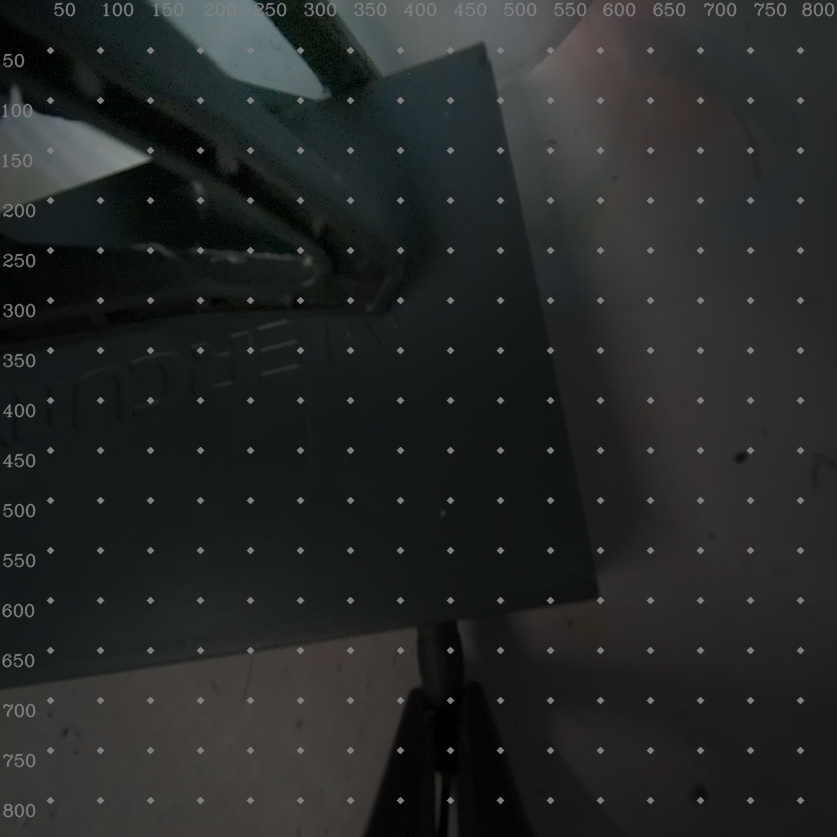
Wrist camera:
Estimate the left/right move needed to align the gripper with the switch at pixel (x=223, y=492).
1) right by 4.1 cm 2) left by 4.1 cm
2)
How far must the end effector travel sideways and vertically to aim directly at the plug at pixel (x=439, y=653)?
Right by 0.1 cm / up by 1.3 cm
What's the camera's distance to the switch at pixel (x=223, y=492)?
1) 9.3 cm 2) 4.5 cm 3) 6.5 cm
1)
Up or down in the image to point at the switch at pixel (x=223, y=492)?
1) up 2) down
1)
